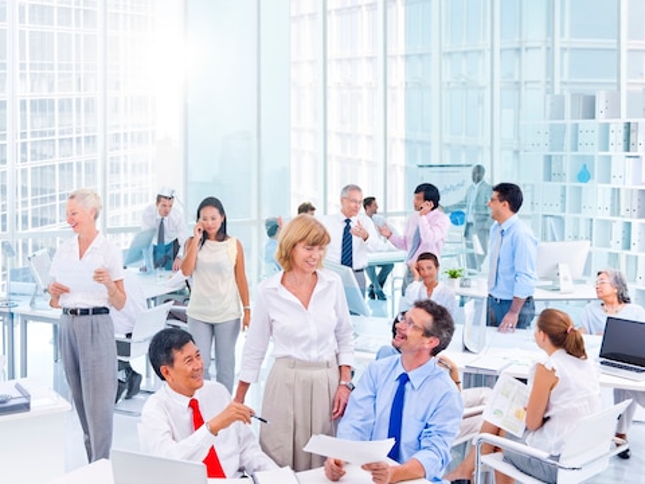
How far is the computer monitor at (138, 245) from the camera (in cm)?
826.2
